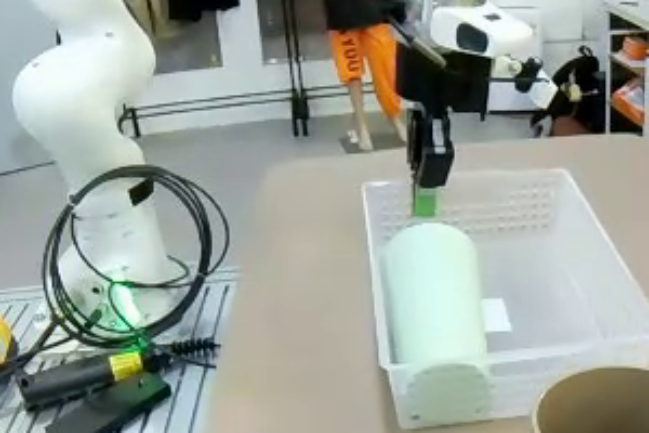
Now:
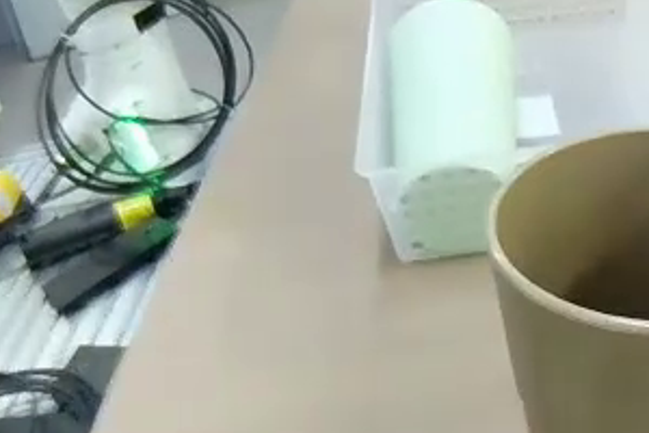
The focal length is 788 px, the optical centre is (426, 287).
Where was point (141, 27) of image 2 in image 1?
[134, 200]
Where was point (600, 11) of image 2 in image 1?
[536, 224]
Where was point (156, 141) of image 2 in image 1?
[139, 302]
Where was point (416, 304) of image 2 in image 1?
out of view
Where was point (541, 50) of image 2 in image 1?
[488, 254]
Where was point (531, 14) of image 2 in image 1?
[481, 225]
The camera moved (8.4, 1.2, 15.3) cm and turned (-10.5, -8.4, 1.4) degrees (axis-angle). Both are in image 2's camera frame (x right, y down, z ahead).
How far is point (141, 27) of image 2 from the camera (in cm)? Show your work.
Same point in image 1: (134, 200)
Lens distortion: too large to triangulate
Estimated depth ≈ 81.8 cm
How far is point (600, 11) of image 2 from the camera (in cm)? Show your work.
Same point in image 1: (536, 224)
Lens distortion: too large to triangulate
Estimated depth ≈ 61.6 cm
